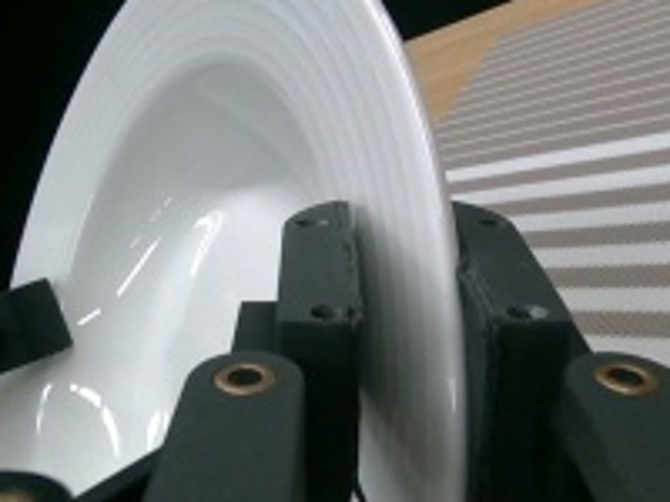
The range from the camera to the spot at pixel (634, 71) is 37.4 cm.
Looking through the camera, the spot at pixel (497, 252) is about 8.8 cm away.
The depth offset of the spot at pixel (661, 316) relative to the spot at pixel (547, 353) is 18.0 cm.
The distance from the camera to the spot at pixel (561, 219) is 32.7 cm.
